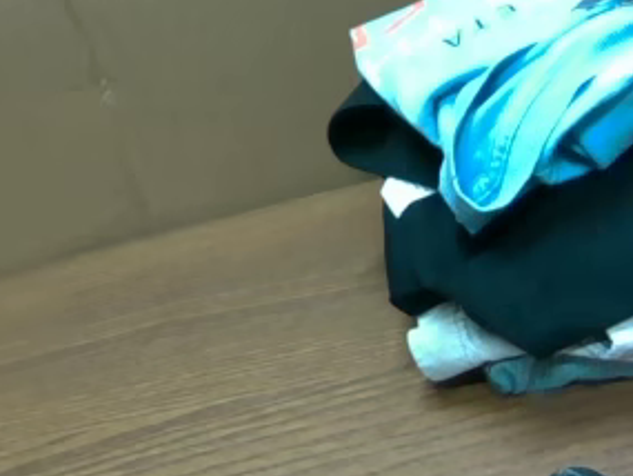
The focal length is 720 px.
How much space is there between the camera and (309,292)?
49.4 cm

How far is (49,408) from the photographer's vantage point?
0.434m

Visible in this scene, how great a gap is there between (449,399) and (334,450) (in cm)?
6.4

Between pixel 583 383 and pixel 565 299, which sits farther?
pixel 583 383

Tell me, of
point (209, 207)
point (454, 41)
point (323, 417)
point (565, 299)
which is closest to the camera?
point (565, 299)

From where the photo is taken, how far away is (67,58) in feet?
1.824

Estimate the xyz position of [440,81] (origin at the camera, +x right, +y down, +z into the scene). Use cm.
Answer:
(6.0, -7.8, 37.4)

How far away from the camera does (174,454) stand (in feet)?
1.233

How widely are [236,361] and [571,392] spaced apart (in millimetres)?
185

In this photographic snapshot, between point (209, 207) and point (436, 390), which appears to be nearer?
point (436, 390)

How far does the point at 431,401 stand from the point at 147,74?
350mm

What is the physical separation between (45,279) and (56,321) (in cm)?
8.4

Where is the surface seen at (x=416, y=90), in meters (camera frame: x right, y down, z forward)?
(0.050, -0.076, 0.384)

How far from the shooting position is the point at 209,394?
41.5 centimetres

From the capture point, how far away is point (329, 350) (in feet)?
1.418

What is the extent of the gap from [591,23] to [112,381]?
329 mm

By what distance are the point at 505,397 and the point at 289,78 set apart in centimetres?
32.6

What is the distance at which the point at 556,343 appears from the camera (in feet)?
1.051

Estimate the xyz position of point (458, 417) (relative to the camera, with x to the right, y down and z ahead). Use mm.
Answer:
(67, 86, 362)

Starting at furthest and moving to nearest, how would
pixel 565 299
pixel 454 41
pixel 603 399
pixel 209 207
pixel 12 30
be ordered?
pixel 209 207
pixel 12 30
pixel 454 41
pixel 603 399
pixel 565 299

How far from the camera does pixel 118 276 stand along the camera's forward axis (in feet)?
1.896

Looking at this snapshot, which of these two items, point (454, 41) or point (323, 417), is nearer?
point (323, 417)

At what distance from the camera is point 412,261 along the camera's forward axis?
376 millimetres
